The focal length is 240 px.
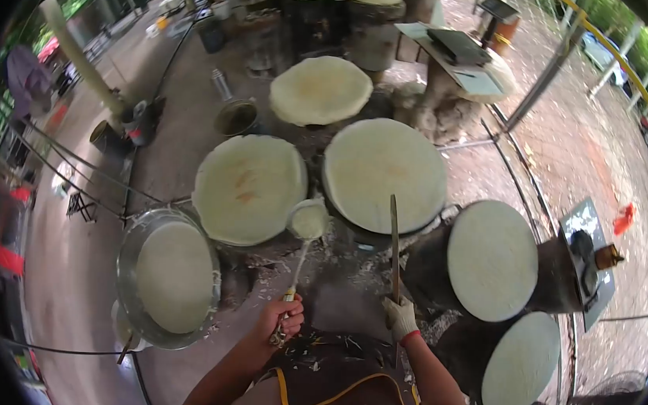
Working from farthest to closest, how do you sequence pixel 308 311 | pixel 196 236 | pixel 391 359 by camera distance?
pixel 308 311, pixel 196 236, pixel 391 359

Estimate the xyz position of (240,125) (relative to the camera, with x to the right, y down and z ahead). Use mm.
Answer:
(-544, -493, 1424)

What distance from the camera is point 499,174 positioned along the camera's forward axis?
1615 mm

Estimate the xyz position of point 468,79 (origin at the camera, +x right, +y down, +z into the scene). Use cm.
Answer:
(80.0, -68.5, 103.2)

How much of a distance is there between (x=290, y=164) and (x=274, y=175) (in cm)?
6.0

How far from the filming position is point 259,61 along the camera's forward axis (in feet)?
6.18

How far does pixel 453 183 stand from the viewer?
1.61 metres

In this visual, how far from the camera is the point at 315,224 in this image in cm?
55.0

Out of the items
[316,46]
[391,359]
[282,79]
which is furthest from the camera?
[316,46]

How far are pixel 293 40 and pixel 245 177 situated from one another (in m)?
1.78

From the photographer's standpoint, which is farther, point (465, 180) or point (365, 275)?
point (465, 180)

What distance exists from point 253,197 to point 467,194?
156.5 centimetres

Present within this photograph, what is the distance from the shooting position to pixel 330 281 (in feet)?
4.53

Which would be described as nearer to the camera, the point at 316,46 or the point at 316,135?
the point at 316,135

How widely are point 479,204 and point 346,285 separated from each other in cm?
93.5

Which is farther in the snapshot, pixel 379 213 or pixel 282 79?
pixel 282 79

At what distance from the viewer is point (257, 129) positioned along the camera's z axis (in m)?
1.32

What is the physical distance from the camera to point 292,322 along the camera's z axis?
350 mm

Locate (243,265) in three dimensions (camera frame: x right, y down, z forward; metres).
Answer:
(-0.414, 0.322, 1.155)

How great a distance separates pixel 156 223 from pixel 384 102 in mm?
1991

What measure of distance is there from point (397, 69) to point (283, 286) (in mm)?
2270

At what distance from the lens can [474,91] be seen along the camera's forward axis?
38.93 inches

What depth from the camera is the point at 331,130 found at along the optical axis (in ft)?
3.27
